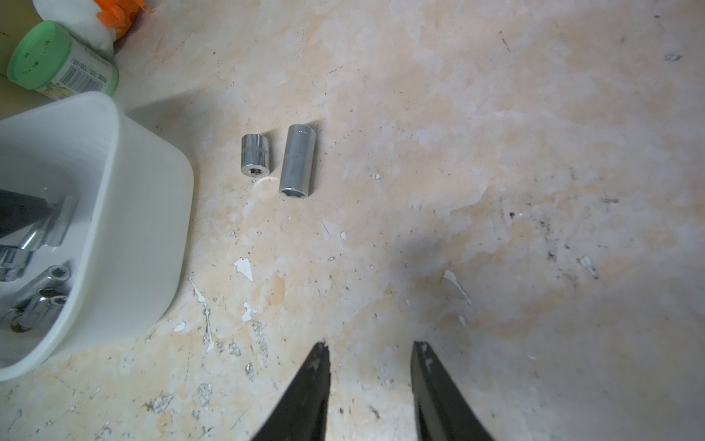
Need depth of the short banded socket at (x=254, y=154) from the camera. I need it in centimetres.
The distance between the lens and the short banded socket at (x=254, y=154) is 18.0 cm.
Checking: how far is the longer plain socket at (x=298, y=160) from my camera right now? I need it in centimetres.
From the lens, the longer plain socket at (x=298, y=160) is about 16.8 cm away.
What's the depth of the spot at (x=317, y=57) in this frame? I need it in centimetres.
Along the camera's viewing axis, the spot at (x=317, y=57) is 21.0 cm out.
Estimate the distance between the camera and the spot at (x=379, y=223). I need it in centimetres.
Looking through the camera, the spot at (x=379, y=223) is about 16.0 cm away.
